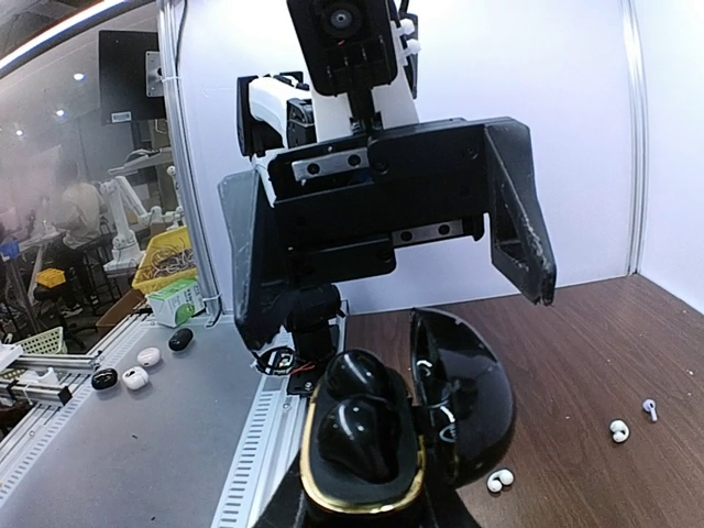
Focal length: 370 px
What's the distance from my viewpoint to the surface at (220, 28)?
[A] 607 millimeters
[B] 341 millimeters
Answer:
A
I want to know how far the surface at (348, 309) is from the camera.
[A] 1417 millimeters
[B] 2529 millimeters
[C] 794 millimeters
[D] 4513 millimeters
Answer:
C
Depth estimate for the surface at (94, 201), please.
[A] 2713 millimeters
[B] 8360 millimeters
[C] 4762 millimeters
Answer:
A
